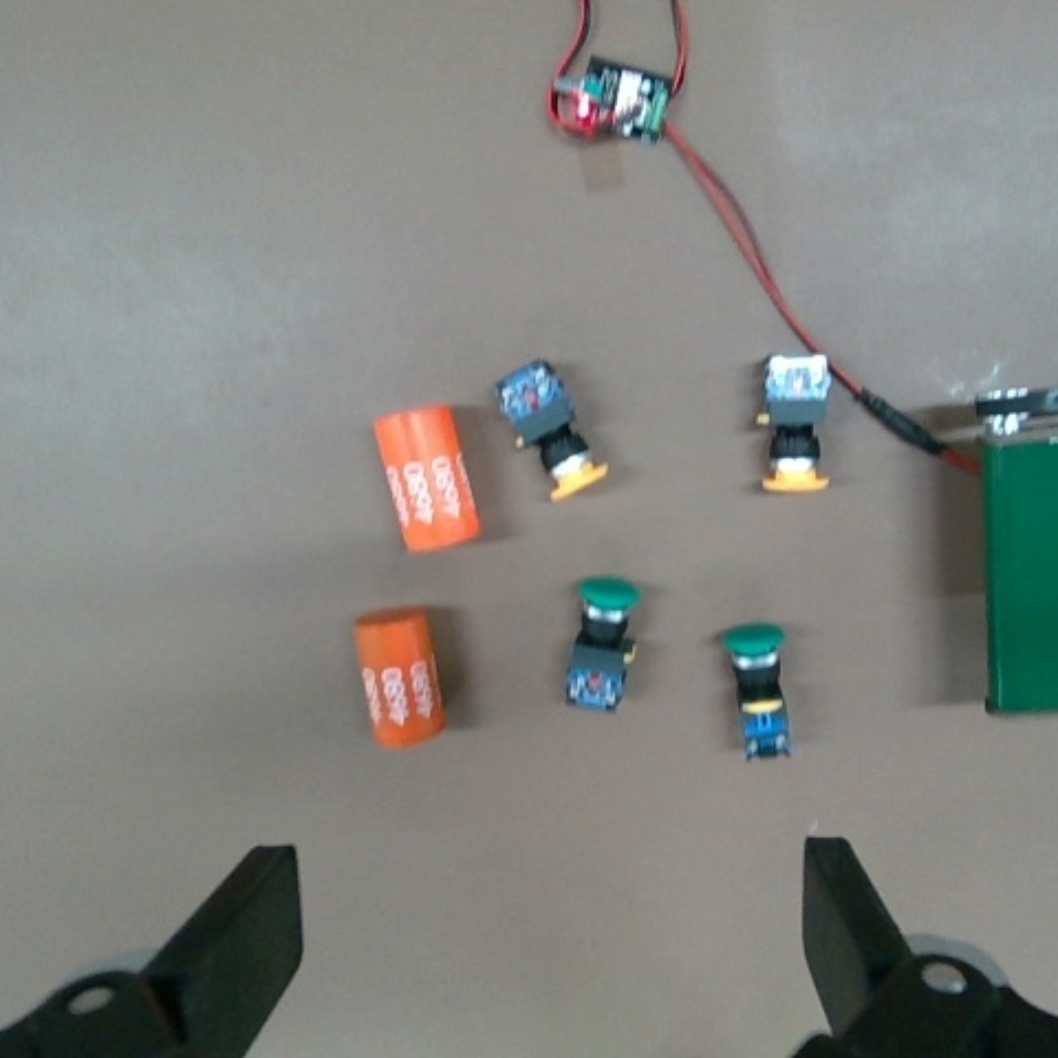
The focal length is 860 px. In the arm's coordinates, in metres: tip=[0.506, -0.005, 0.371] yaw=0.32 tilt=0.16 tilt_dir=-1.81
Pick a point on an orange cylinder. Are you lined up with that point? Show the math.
Orange cylinder: at (419, 446)
Spot straight below the gripper: (644, 503)
Offset right in the image ≈ -0.127 m
Offset up in the image ≈ 0.042 m
Image right, in the arm's axes = (cos(yaw), sin(yaw)) = (cos(0.32), sin(0.32)) = (0.949, 0.315)
Image up, in the arm's axes = (-sin(yaw), cos(yaw)) = (-0.315, 0.949)
Move = offset right × image right + offset up × image up = -0.127 × (0.949, 0.315) + 0.042 × (-0.315, 0.949) = (-0.134, 0.000) m
New position = tip + move = (0.506, -0.005) + (-0.134, 0.000) = (0.372, -0.005) m
Distance to move = √((-0.134)² + 0.000²) = 0.134 m
Lined up (within 0.02 m)? 0.134 ≥ 0.02, so no
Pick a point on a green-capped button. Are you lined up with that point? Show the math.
Green-capped button: at (748, 640)
Spot straight below the gripper: (644, 503)
Offset right in the image ≈ 0.063 m
Offset up in the image ≈ -0.079 m
Image right, in the arm's axes = (cos(yaw), sin(yaw)) = (cos(0.32), sin(0.32)) = (0.949, 0.315)
Image up, in the arm's axes = (-sin(yaw), cos(yaw)) = (-0.315, 0.949)
Move = offset right × image right + offset up × image up = 0.063 × (0.949, 0.315) + (-0.079) × (-0.315, 0.949) = (0.085, -0.055) m
New position = tip + move = (0.506, -0.005) + (0.085, -0.055) = (0.591, -0.060) m
Distance to move = √(0.085² + (-0.055)²) = 0.101 m
Lined up (within 0.02 m)? 0.101 ≥ 0.02, so no
